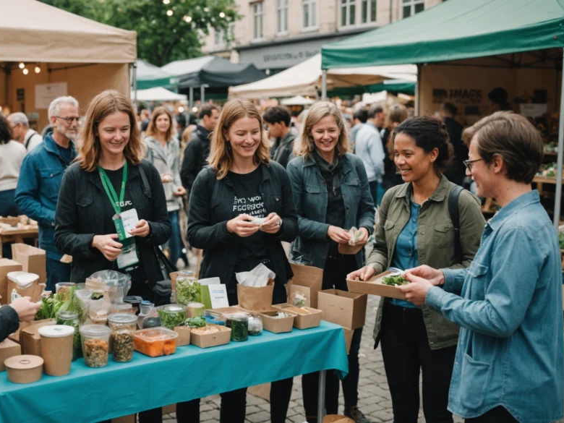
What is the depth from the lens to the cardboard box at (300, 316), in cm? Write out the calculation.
Edges: (273, 306), (321, 313)
True size parallel to the image plane: about 22.5 cm
Apparent size = sqrt((321 - 273)^2 + (313 - 306)^2) = 49 px
Focal length: about 670 px
Distance = focal length * true size / apparent size = 670 * 22.5 / 49 = 307.7 cm
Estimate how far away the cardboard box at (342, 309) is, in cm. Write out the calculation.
Edges: (316, 307), (366, 307)
True size parallel to the image plane: about 23.8 cm
Apparent size = 366 - 316 = 50 px
Distance = focal length * true size / apparent size = 670 * 23.8 / 50 = 318.9 cm
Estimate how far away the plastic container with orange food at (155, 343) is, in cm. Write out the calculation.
Edges: (133, 341), (176, 341)
True size parallel to the image plane: about 17.1 cm
Apparent size = 176 - 133 = 43 px
Distance = focal length * true size / apparent size = 670 * 17.1 / 43 = 266.4 cm
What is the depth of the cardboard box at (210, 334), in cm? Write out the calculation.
Edges: (190, 339), (230, 332)
True size parallel to the image plane: about 17.0 cm
Apparent size = sqrt((230 - 190)^2 + (339 - 332)^2) = 41 px
Distance = focal length * true size / apparent size = 670 * 17.0 / 41 = 277.8 cm
